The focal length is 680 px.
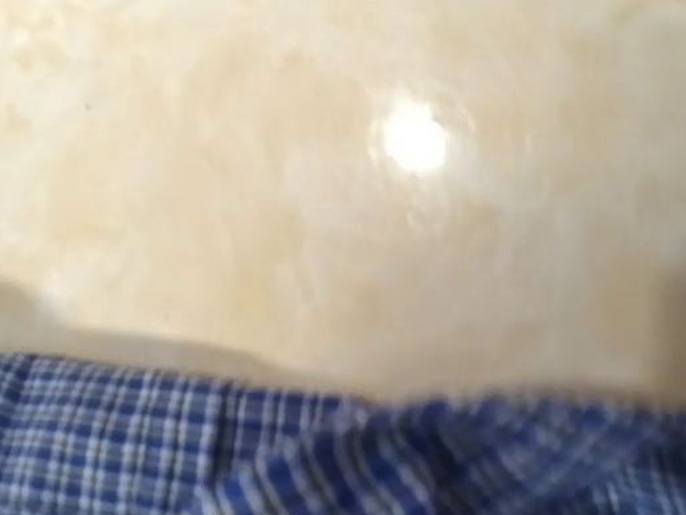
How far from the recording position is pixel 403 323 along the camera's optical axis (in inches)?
6.04

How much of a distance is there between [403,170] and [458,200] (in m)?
0.015

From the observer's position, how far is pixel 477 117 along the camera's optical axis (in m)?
0.147

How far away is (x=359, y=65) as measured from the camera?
0.511 feet

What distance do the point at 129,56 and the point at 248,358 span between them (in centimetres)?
8.8

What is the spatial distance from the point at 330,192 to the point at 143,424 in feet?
0.240

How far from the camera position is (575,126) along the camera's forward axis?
0.140m

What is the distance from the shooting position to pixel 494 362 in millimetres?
148

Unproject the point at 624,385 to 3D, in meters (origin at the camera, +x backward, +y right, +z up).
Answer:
(-0.139, 0.061, -0.028)

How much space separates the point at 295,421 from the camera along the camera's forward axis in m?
0.158

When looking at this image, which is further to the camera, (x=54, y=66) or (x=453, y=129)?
(x=54, y=66)

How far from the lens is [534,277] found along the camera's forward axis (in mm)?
145

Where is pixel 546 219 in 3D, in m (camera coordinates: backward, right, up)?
(-0.143, 0.044, 0.008)

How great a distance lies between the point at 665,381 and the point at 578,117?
0.060 m

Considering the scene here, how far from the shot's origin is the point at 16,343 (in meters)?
0.192

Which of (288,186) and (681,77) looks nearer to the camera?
(681,77)

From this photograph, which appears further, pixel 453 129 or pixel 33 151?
pixel 33 151

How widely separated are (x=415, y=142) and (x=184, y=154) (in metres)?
0.060

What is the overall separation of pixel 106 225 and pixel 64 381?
0.044 meters

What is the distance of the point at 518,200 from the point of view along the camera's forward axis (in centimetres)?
14.5

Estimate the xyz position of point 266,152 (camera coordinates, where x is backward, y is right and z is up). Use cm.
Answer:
(-16.4, -1.9, 2.6)
